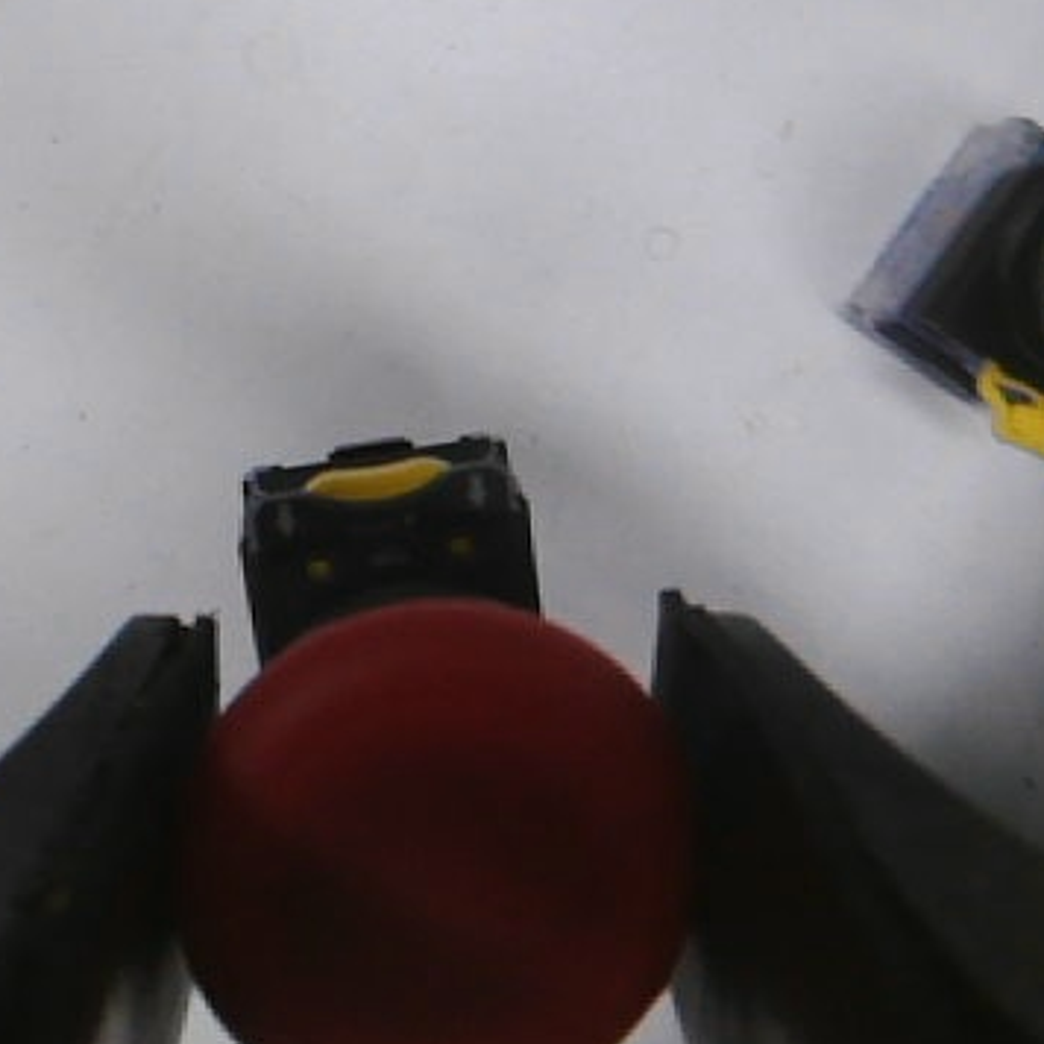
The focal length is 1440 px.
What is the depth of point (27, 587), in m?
0.227
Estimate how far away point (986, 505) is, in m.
0.230
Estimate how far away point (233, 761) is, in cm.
10.3
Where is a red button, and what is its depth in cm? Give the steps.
Location: (438, 851)
Endpoints: (183, 859), (687, 859)
Apparent size = 687 - 183 = 504 px
Actual size: about 3.6 cm
Distance = focal length * actual size / apparent size = 1440 * 3.6 / 504 = 10.3 cm
